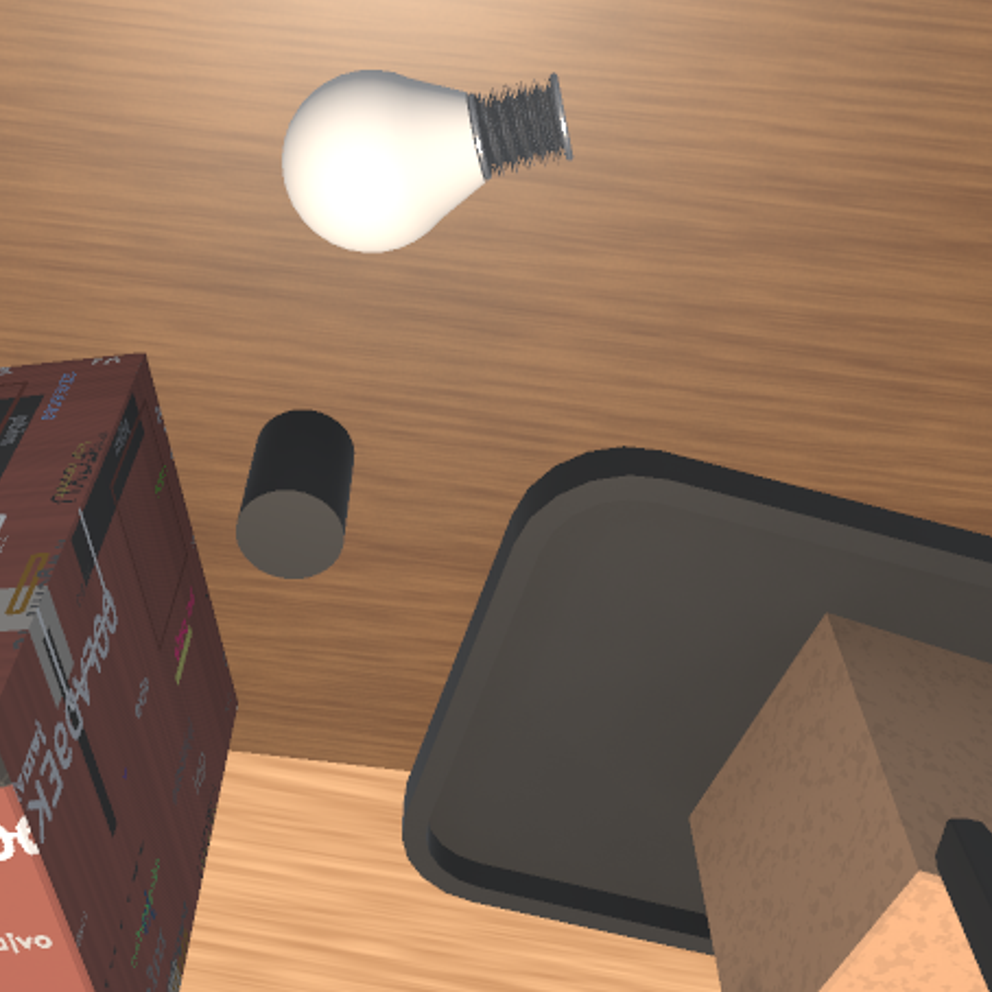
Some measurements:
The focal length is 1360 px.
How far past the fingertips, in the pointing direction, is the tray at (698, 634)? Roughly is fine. 126mm.
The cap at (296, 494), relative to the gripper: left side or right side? Left.
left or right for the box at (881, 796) Right.
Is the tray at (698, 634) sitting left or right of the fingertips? Right.
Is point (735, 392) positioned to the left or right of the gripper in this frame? Right.
